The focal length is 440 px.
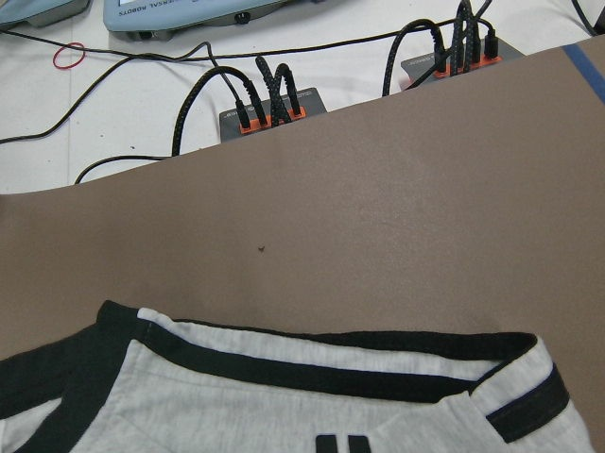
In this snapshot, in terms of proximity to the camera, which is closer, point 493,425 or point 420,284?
point 493,425

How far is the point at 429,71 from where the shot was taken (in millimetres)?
353

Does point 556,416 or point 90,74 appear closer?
point 556,416

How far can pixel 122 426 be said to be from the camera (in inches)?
7.89

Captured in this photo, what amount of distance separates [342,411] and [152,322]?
3.92 inches

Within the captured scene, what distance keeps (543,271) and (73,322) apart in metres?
0.240

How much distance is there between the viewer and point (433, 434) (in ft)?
0.571

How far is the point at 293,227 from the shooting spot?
240mm

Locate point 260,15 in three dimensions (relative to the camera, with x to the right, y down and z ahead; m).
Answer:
(-0.048, -0.231, 0.480)

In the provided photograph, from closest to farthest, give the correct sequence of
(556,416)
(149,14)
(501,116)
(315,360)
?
(556,416) < (315,360) < (501,116) < (149,14)

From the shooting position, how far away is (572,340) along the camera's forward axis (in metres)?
0.196

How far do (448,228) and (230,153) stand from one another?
13.6 cm

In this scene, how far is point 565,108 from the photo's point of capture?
25.5 centimetres

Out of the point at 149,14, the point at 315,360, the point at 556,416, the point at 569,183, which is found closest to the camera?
the point at 556,416

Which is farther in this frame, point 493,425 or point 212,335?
point 212,335

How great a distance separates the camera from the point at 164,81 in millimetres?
460

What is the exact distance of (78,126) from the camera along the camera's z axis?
17.53 inches

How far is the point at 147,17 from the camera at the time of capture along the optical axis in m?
0.466

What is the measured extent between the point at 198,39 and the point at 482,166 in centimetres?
36.4

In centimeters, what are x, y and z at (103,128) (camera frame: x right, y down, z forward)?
(-20.1, -9.7, 43.9)

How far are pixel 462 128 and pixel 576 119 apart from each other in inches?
2.50

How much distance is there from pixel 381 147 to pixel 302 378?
138mm

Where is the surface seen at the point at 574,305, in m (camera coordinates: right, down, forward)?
(0.126, 0.037, 0.203)
